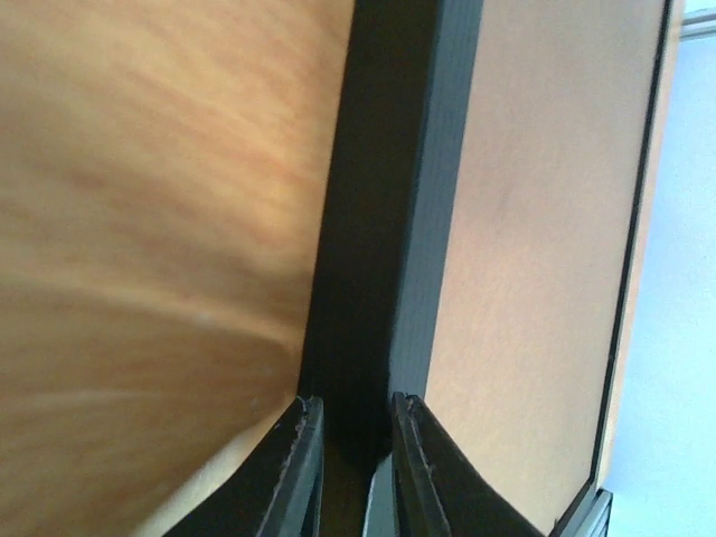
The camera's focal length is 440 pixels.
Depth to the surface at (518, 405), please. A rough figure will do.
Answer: 22 cm
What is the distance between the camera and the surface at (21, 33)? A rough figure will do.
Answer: 6 cm
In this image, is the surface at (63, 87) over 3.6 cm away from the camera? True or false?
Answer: true
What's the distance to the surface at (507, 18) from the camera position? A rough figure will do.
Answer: 16 cm
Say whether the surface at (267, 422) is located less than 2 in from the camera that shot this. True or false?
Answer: false
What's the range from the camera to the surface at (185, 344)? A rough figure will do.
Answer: 8 cm
